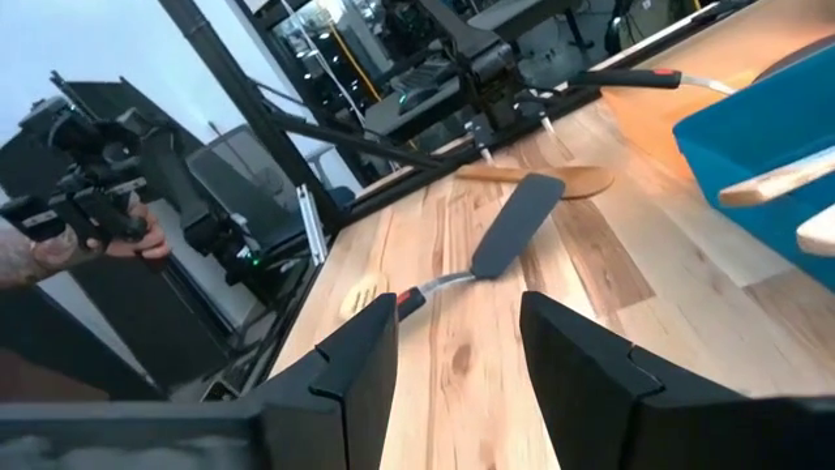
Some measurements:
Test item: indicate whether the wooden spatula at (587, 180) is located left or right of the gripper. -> Right
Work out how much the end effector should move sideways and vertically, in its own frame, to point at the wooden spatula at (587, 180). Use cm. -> 16.7cm to the right and 5.5cm down
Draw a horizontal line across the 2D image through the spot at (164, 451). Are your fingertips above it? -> Yes
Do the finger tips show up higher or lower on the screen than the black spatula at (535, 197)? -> Lower
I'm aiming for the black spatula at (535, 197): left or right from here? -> Right
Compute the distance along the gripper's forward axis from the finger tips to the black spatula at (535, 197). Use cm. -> 31.7cm
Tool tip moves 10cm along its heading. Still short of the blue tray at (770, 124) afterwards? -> Yes
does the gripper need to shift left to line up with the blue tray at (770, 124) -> No
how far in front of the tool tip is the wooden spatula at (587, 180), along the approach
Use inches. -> 14.6in
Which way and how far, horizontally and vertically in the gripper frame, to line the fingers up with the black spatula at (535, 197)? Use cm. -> 9.6cm to the right and 6.0cm down
